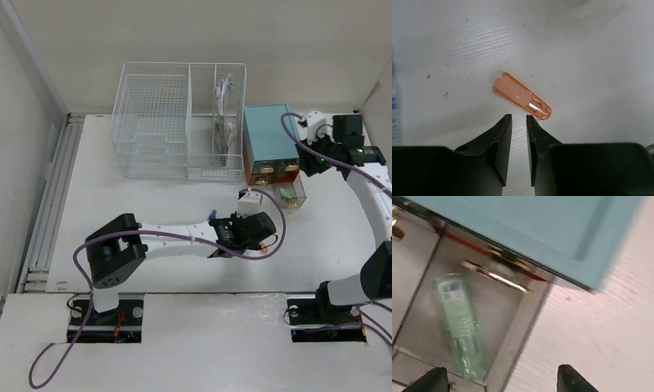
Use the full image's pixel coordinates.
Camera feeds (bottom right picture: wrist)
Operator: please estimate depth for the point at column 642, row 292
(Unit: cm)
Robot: 33.8
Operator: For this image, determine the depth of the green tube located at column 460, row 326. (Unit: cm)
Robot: 31.1
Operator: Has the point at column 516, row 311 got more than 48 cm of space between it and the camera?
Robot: no
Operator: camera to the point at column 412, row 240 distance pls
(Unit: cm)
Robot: 30.7
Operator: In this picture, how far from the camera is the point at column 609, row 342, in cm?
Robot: 33.7
